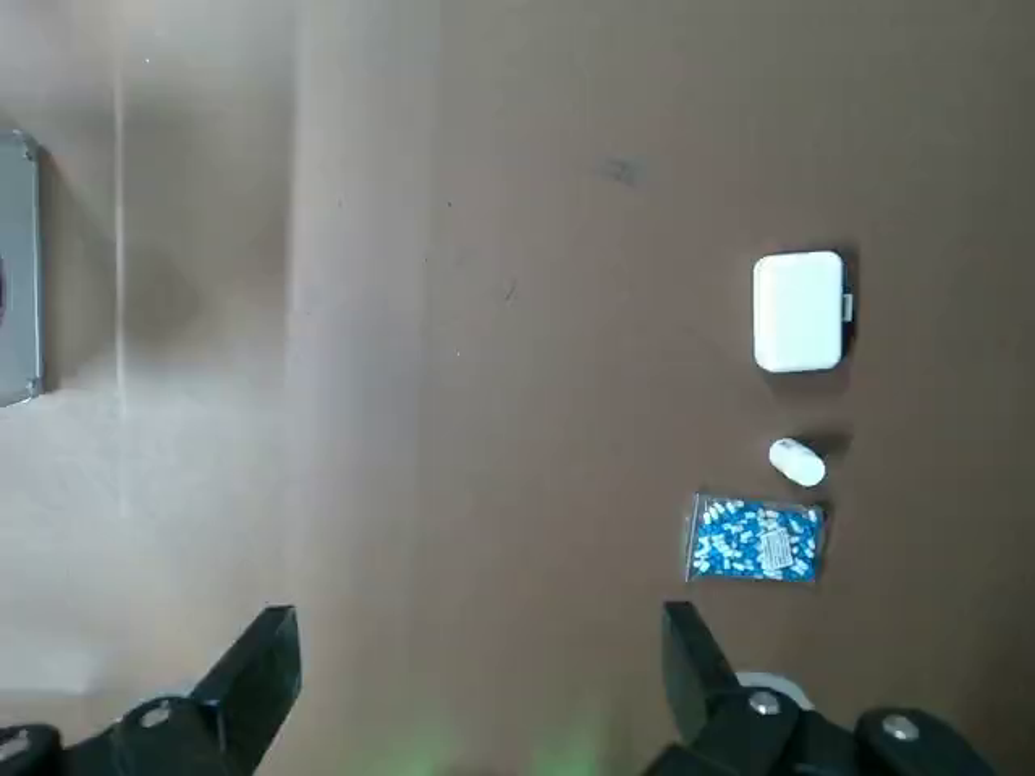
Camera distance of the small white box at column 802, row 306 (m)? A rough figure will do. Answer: Close to 0.57 m.
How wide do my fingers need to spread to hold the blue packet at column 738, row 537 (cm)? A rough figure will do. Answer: I'd say 8 cm.
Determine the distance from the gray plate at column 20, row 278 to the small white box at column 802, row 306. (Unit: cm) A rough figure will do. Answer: Just about 72 cm.
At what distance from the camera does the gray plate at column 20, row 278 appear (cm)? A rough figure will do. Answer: The gray plate at column 20, row 278 sits about 57 cm away.
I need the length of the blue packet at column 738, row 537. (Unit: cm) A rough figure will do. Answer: Looks like 14 cm.
